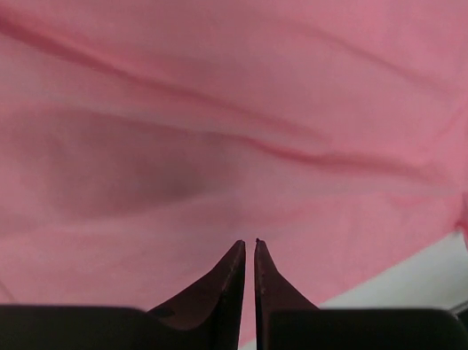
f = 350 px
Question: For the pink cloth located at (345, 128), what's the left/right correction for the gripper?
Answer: Right: 4.9 cm

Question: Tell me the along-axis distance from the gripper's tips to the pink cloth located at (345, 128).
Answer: 6.9 cm

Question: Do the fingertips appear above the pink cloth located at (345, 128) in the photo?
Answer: No

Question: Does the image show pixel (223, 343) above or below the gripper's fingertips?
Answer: Below

